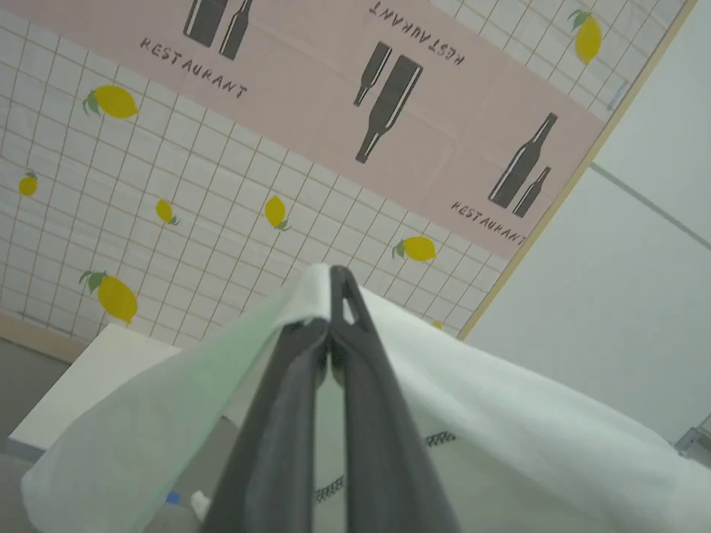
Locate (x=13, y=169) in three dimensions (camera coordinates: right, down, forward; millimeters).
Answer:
(-587, -167, 541)

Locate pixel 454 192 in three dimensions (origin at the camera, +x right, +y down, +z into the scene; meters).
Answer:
(0.181, -0.140, 0.694)

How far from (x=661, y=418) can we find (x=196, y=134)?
5.568 ft

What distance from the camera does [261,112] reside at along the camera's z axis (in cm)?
57.8

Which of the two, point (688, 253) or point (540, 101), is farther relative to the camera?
point (688, 253)

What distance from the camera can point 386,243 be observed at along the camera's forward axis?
0.710m

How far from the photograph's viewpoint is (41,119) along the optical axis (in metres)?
0.520

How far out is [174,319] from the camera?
703 mm

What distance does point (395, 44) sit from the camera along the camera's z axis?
0.578m

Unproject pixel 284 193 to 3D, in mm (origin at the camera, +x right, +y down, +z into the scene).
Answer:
(-129, -132, 638)

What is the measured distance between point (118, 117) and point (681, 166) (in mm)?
1282

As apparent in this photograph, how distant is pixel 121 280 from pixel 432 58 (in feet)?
2.258

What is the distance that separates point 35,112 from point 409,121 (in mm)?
625

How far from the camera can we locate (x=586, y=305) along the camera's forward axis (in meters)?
1.089

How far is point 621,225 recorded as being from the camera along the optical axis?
1.005 m

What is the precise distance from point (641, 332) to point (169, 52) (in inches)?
55.76

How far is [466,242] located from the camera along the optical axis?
73.8 centimetres

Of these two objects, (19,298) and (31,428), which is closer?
(31,428)

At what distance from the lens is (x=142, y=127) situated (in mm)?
553

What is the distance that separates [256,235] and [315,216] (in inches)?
4.51

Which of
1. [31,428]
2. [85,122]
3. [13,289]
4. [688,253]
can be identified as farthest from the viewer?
[688,253]

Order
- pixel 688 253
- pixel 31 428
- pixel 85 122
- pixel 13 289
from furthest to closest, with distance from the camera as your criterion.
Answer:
pixel 688 253 > pixel 13 289 > pixel 85 122 > pixel 31 428

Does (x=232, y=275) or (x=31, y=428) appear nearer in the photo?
(x=31, y=428)
